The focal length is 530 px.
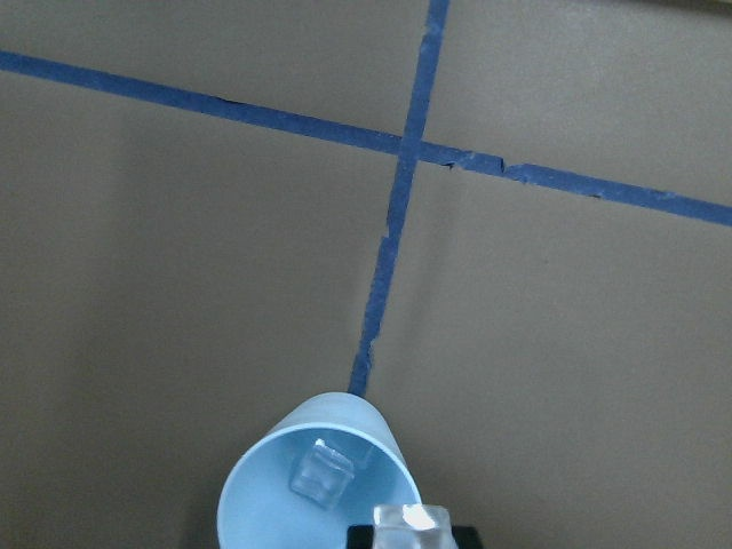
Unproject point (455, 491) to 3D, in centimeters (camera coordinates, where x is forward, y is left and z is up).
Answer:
(27.8, -4.6, -11.5)

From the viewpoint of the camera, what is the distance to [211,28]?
27.0 cm

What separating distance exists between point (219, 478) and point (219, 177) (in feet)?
0.520

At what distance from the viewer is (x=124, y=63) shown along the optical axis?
0.272 meters

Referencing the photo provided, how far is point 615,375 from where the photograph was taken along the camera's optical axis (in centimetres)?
27.4

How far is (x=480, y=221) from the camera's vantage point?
0.272 metres

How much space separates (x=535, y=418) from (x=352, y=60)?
8.17 inches

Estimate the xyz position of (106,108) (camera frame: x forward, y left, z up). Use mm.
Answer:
(273, 135, 85)

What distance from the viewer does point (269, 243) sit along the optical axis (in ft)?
0.901

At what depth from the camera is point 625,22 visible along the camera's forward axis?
26.6 cm

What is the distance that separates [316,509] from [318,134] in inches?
7.45

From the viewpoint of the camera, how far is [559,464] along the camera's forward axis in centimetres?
27.7

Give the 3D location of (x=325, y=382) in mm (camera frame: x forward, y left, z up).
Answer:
(277, 22, -58)

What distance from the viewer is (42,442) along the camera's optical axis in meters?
0.281

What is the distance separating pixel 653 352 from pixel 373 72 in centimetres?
20.4

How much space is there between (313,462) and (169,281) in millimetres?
120

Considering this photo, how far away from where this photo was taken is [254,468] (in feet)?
0.732

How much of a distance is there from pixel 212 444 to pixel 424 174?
0.591 ft
